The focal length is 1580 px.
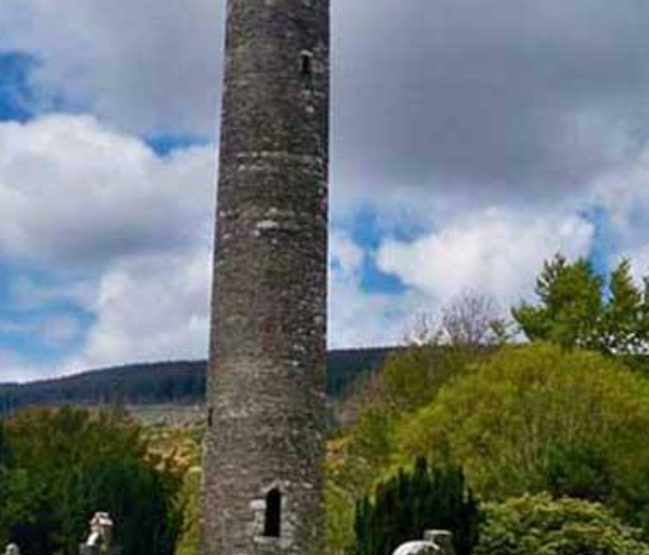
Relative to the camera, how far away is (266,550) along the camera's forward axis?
100 feet

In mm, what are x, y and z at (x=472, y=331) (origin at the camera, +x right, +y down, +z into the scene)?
(4992, 1822, 53721)

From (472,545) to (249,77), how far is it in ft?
33.5

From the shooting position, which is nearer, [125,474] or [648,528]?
[648,528]

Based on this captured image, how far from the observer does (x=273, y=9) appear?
3185cm

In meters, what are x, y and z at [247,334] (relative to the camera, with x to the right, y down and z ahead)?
(-1.50, 1.12, 30.93)

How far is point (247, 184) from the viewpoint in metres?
31.2

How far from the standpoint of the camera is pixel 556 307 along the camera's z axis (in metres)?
49.4

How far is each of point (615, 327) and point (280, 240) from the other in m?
20.3

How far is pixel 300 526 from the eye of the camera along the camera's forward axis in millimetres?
30871

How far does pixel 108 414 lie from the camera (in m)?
60.3

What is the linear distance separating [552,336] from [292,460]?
1937 cm

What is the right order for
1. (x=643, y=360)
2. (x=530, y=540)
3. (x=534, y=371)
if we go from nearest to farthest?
(x=530, y=540)
(x=534, y=371)
(x=643, y=360)

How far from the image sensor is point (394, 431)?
45.2 metres

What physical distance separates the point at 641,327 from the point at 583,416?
12530 millimetres

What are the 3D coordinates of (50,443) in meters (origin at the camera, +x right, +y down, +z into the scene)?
(-9.54, 5.76, 54.37)

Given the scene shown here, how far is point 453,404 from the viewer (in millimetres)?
39878

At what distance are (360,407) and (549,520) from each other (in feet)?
72.9

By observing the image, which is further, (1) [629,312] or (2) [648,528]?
(1) [629,312]

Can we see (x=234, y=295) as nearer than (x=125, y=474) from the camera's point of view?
Yes

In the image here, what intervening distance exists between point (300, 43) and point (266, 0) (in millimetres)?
1095

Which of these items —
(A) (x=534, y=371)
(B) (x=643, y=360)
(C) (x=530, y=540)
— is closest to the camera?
(C) (x=530, y=540)

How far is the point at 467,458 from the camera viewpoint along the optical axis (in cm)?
3849
